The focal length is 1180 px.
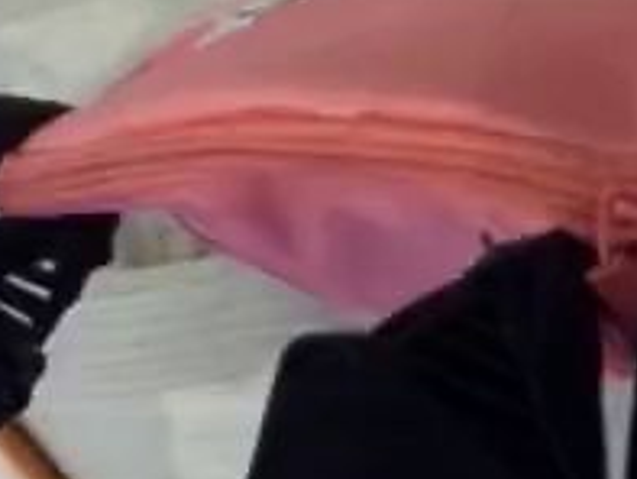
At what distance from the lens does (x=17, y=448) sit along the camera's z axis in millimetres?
492

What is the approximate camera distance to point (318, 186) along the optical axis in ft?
0.783

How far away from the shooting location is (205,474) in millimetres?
434

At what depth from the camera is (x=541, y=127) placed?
209 millimetres

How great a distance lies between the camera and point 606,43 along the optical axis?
0.220 metres

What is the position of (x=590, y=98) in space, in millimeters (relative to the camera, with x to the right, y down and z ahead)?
(49, -26, 211)

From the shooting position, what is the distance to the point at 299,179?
0.786ft

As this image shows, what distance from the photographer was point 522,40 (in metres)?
0.226

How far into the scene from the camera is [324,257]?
9.94 inches

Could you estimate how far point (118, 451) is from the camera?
462 millimetres
